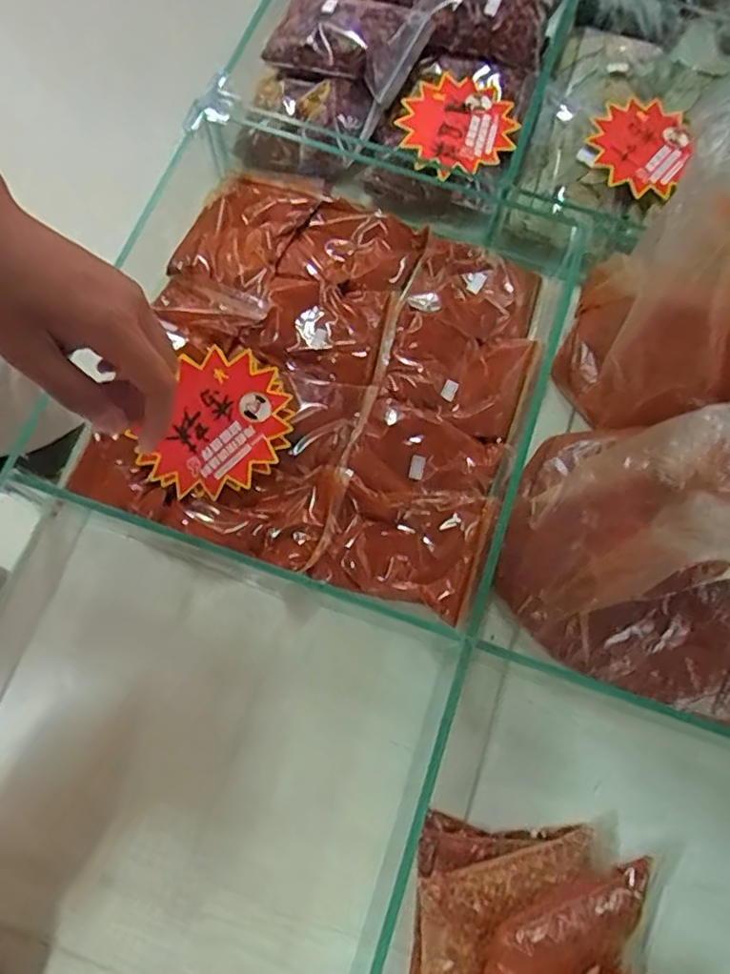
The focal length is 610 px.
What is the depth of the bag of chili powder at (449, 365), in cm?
59.4
